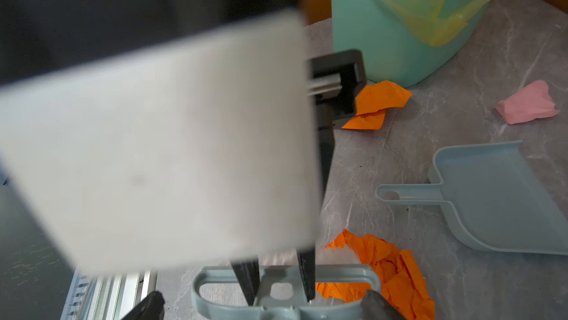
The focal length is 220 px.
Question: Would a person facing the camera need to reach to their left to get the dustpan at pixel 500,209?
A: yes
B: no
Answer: A

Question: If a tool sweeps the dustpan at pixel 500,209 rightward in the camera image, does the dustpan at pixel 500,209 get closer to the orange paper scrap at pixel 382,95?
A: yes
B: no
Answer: B

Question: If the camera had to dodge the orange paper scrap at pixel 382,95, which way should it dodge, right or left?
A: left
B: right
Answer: A

